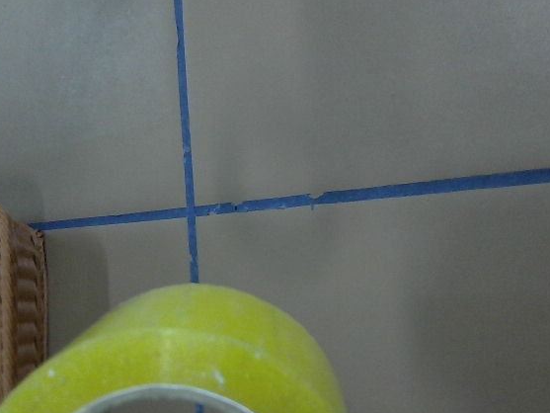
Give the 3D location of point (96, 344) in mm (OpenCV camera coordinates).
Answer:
(-42, 32, 107)

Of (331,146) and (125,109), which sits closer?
(331,146)

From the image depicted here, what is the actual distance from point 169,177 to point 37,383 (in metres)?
0.366

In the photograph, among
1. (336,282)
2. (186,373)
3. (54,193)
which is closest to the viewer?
(186,373)

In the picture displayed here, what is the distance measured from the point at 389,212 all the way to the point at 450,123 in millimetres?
80

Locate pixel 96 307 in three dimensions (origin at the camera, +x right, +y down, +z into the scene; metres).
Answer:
(-0.195, 0.111, 0.503)

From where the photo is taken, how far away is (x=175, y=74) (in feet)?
1.519

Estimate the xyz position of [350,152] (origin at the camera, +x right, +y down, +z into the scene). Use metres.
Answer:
(0.062, -0.044, 0.374)

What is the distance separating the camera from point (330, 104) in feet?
1.261

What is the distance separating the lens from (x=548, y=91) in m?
0.309

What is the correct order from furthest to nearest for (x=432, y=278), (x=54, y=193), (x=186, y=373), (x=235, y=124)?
(x=54, y=193) → (x=235, y=124) → (x=432, y=278) → (x=186, y=373)

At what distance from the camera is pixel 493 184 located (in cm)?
32.3

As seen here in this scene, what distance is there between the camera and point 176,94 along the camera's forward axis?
1.516 feet

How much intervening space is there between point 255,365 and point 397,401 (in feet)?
0.944

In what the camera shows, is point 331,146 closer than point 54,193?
Yes

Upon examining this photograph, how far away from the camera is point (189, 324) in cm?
11.0

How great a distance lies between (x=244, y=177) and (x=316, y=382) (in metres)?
0.321

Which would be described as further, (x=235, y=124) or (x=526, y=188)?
(x=235, y=124)

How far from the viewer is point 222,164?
43.3cm

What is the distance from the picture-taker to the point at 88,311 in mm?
509

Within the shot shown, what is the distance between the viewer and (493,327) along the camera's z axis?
12.57 inches

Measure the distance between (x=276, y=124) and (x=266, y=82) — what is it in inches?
1.61

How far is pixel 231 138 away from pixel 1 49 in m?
0.383
